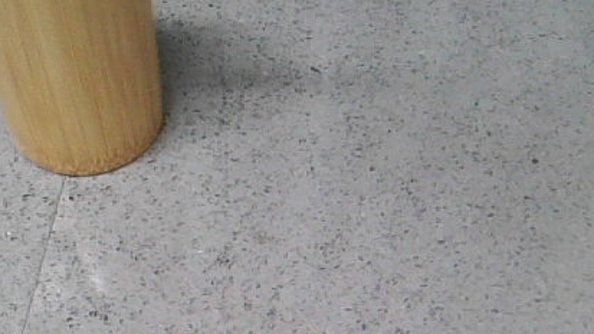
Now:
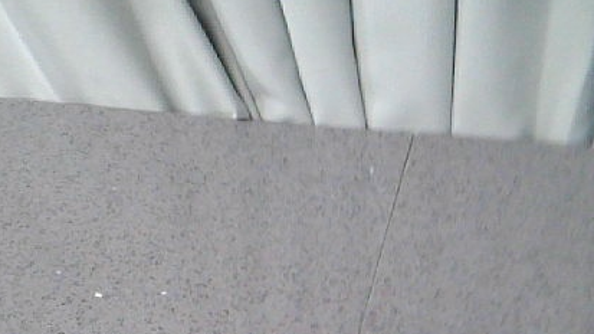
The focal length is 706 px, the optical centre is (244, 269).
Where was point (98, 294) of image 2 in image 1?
out of view
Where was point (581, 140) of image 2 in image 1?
out of view
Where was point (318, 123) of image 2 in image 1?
out of view
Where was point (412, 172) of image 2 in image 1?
out of view
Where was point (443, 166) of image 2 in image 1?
out of view
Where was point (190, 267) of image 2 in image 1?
out of view
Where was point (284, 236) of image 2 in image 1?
out of view
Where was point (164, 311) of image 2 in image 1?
out of view
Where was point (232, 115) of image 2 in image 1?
out of view
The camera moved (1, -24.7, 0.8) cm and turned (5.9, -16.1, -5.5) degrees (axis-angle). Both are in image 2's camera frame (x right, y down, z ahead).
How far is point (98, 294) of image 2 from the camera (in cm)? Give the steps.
Same point in image 1: out of view, so can't triangulate
Estimated depth ≈ 55.7 cm
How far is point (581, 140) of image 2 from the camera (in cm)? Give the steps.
Same point in image 1: out of view, so can't triangulate
Estimated depth ≈ 56.1 cm
